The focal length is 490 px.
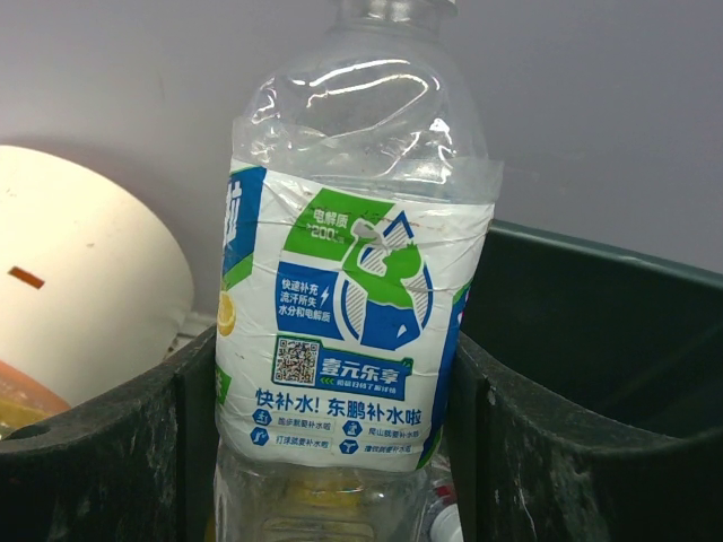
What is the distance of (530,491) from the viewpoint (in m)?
0.071

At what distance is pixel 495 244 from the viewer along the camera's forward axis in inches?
11.02

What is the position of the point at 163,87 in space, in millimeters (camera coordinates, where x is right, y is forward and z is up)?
(-144, 352, 133)

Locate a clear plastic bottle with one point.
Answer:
(353, 328)

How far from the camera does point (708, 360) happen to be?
307 mm

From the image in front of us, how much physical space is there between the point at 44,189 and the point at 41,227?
1.48 inches

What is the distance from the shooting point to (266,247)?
0.340ft

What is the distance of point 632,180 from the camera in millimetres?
373

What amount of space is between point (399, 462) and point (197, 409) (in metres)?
0.049

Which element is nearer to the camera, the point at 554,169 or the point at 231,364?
the point at 231,364

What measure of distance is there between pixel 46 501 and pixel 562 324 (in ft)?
1.024

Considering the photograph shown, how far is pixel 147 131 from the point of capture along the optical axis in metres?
0.386

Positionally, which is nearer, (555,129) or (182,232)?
(555,129)

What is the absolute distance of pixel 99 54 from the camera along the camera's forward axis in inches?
13.27

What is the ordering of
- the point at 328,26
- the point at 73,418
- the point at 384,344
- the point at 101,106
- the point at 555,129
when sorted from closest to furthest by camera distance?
the point at 73,418 → the point at 384,344 → the point at 328,26 → the point at 555,129 → the point at 101,106

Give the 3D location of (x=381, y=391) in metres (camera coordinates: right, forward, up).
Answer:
(0.005, 0.112, -0.028)

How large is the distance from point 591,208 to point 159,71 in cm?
34.5

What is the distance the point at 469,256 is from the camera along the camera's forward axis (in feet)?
0.376
